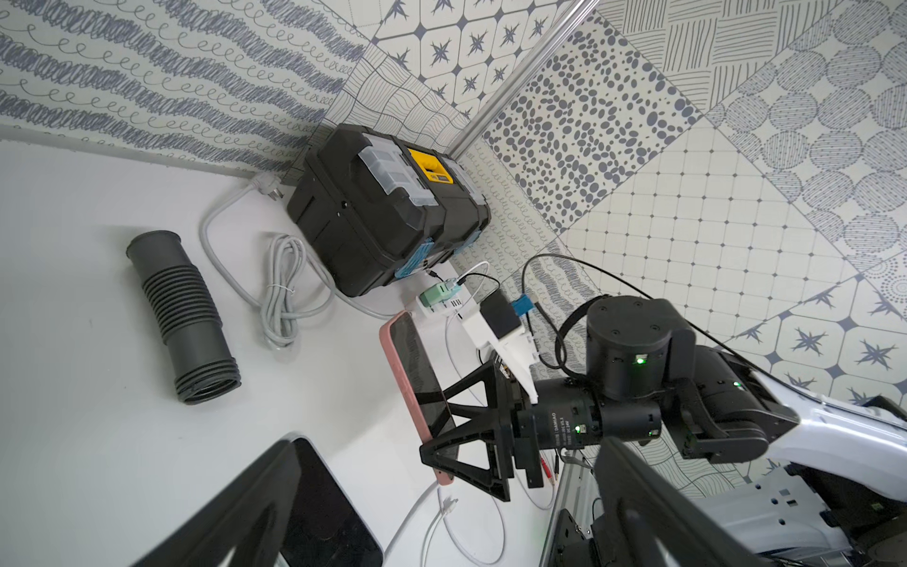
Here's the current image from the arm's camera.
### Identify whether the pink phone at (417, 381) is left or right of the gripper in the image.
left

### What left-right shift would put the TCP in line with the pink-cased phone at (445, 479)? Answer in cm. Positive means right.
-0.2

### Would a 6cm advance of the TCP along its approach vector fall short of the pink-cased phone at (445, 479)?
Yes

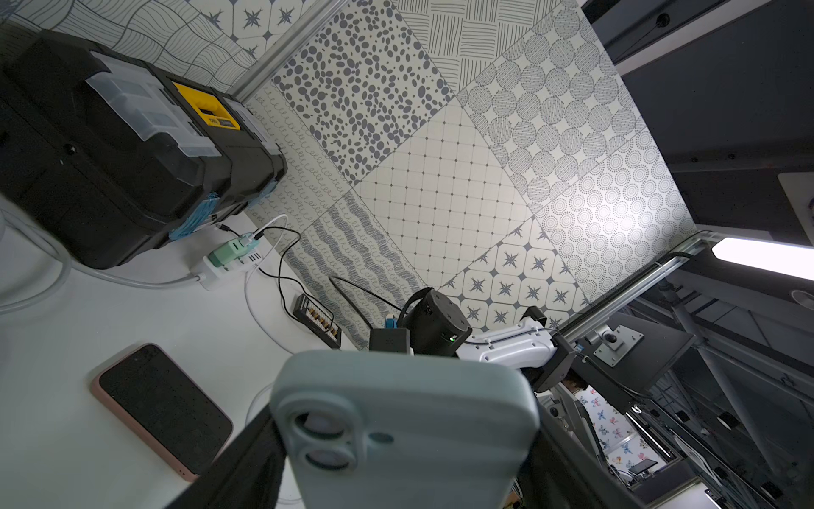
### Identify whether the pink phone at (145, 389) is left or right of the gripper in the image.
left

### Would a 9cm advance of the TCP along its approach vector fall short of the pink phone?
Yes

